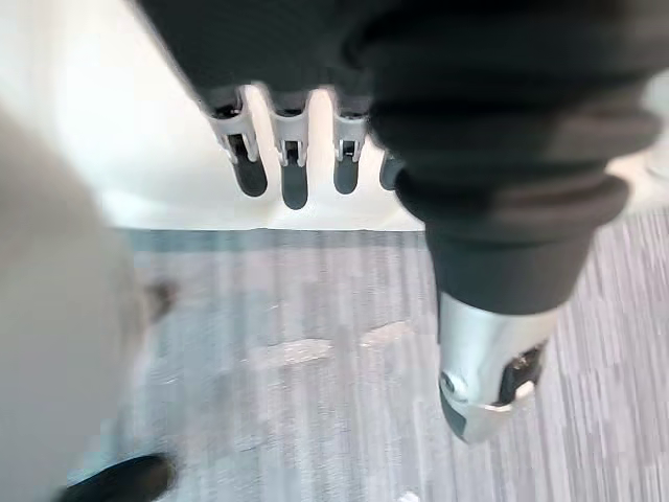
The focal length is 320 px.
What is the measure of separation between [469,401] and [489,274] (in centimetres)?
3.5

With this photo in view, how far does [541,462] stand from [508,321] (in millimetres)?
1120

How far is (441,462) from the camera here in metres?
0.743

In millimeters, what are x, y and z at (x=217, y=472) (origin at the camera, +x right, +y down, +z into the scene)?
(-213, 365, 543)

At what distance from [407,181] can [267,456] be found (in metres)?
0.658

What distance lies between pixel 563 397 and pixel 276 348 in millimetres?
906

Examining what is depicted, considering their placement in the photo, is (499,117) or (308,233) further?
(308,233)

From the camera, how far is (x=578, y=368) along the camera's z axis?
1.006m

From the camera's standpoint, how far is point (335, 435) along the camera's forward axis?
0.641m

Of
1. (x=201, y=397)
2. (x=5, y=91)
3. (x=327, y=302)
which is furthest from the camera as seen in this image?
(x=327, y=302)

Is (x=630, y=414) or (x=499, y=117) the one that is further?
(x=630, y=414)

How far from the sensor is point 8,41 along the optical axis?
162mm

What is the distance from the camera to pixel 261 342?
600 mm

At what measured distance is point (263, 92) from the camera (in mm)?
222

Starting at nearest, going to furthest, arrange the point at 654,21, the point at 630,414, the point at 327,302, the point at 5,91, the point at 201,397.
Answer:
the point at 654,21 < the point at 5,91 < the point at 201,397 < the point at 327,302 < the point at 630,414

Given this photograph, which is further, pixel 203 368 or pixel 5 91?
pixel 203 368

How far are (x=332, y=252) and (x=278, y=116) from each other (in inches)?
21.62

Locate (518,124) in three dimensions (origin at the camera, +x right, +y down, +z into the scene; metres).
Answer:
(0.027, -0.021, 0.049)

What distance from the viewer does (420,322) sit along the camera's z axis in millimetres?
766

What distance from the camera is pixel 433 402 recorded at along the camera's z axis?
0.753m

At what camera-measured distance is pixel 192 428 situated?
1.755 ft

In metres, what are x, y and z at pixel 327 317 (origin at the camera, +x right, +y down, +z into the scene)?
(-0.031, 0.122, 0.666)

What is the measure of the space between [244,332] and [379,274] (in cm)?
32.3
